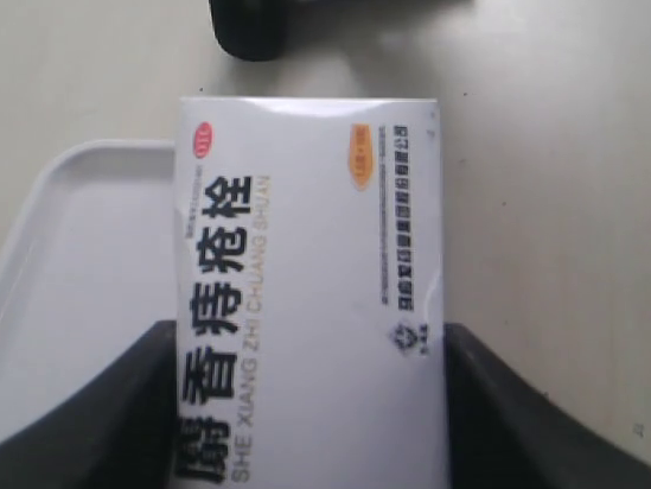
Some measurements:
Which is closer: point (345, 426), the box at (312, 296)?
point (345, 426)
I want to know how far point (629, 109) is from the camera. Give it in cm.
28.4 centimetres
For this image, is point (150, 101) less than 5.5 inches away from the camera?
no
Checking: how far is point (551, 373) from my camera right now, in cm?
22.8 centimetres
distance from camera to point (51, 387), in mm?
246 millimetres
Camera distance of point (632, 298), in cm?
23.9 centimetres
